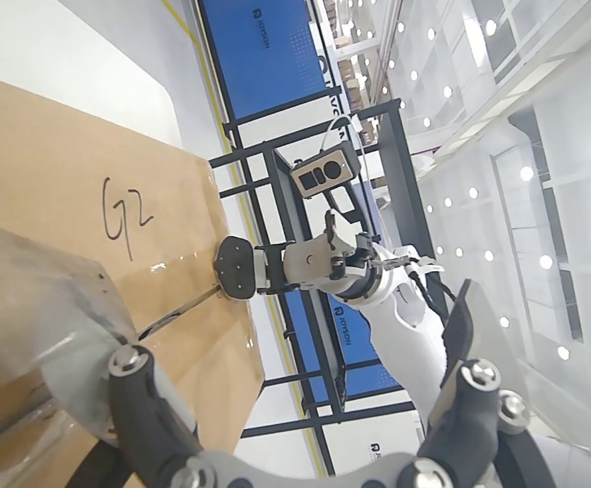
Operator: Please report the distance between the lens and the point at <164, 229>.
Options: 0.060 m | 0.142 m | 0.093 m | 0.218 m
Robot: 0.218 m
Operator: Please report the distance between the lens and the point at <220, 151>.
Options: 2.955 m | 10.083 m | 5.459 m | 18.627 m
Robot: 2.955 m
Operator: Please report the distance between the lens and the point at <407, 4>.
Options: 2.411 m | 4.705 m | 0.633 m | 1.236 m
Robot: 4.705 m
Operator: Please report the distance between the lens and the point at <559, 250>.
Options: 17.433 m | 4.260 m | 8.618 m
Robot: 4.260 m
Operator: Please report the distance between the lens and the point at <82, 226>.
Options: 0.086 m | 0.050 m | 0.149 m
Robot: 0.149 m
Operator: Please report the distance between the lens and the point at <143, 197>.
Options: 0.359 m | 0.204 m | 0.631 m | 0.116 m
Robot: 0.204 m
